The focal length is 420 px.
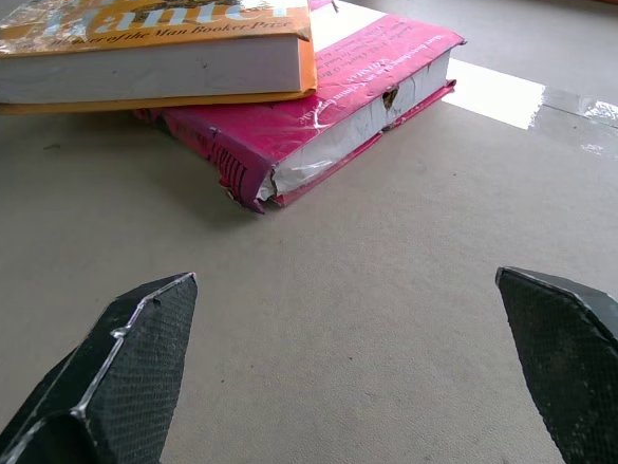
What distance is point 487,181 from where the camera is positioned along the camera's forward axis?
0.657 feet

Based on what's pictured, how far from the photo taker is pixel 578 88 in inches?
10.41

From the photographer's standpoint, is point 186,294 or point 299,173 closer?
point 186,294

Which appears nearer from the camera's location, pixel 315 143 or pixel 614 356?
pixel 614 356

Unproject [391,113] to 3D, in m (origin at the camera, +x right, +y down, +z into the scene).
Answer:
(0.043, -0.062, 0.220)

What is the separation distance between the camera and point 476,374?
0.13 meters

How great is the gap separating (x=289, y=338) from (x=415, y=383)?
0.04 m

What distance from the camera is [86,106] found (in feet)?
0.66

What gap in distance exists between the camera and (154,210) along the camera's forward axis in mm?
189

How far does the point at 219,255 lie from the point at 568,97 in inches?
9.22

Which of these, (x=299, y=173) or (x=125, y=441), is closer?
(x=125, y=441)

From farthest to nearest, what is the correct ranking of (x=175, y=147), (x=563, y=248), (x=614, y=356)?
(x=175, y=147)
(x=563, y=248)
(x=614, y=356)

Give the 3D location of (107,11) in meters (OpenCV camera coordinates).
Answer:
(-0.104, -0.114, 0.213)

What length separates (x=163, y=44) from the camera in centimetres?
17.9

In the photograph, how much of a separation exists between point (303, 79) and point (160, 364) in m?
0.15

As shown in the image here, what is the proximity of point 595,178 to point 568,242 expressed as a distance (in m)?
0.05

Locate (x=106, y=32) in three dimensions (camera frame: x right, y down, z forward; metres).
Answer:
(-0.095, -0.093, 0.193)

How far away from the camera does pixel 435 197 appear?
0.632 ft

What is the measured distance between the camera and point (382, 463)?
0.12m

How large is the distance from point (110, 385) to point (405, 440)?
0.09 metres

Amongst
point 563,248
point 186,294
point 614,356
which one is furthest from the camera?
point 563,248

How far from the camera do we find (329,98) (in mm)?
198

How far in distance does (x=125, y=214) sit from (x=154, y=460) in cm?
13.6
